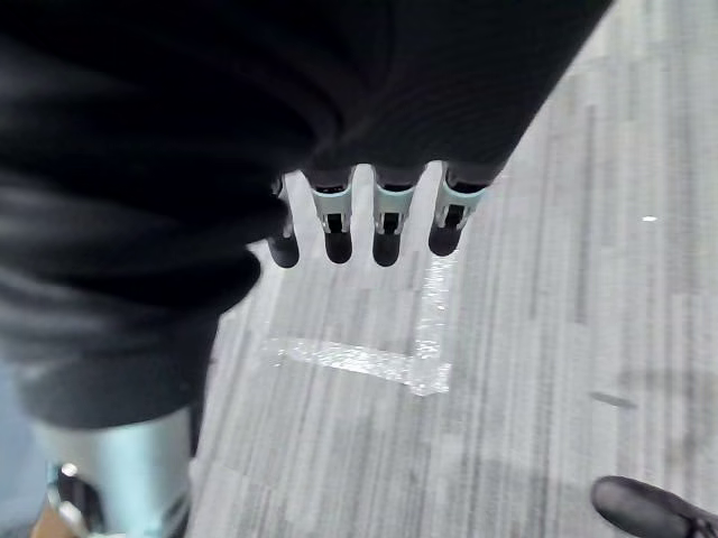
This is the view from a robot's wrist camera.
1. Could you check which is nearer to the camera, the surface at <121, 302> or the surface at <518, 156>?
the surface at <121, 302>
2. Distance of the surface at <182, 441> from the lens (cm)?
12 cm
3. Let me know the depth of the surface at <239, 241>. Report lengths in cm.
6 cm
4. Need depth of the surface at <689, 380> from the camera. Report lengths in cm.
49 cm
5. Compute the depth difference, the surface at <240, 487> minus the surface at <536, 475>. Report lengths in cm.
37 cm
